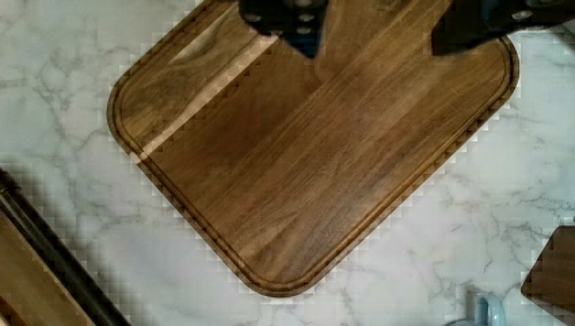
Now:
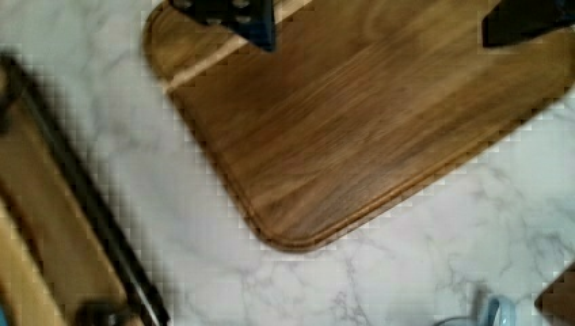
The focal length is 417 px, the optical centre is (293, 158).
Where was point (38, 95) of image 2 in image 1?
[18, 194]
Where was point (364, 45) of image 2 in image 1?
[316, 85]
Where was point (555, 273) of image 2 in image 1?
[533, 260]
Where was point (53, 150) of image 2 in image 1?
[38, 247]
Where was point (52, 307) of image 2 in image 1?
out of view
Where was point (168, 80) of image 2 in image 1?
[138, 153]
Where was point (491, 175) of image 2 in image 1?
[456, 182]
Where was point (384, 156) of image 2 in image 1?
[355, 185]
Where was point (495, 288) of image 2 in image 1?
[483, 286]
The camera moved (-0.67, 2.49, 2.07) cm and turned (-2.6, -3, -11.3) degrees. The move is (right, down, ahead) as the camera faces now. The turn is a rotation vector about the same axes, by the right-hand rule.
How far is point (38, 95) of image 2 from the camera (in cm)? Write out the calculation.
Same point in image 1: (18, 194)
Lens distortion: small
Corrected for the turn = (18, 194) rotated by (2.6, 3, 11.3) degrees = (48, 124)
Parallax in y = 124 - 95 = 29 px
Pixels from centre = 124 - 158 = -34 px
Depth = (focal length * move down - pixels from centre * move ahead) / parallax = (417 * 2.49 - (-34) * 2.07) / 29 = (1038.33 - (-70.38)) / 29 = 1108.71 / 29 = 38.2 cm
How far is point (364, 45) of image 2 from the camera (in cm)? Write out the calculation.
Same point in image 1: (316, 85)
Lens distortion: small
Corrected for the turn = (316, 85) rotated by (2.6, 3, 11.3) degrees = (354, 73)
Parallax in y = 73 - 45 = 28 px
Pixels from centre = 73 - 158 = -85 px
Depth = (focal length * move down - pixels from centre * move ahead) / parallax = (417 * 2.49 - (-85) * 2.07) / 28 = (1038.33 - (-175.95)) / 28 = 1214.28 / 28 = 43.4 cm
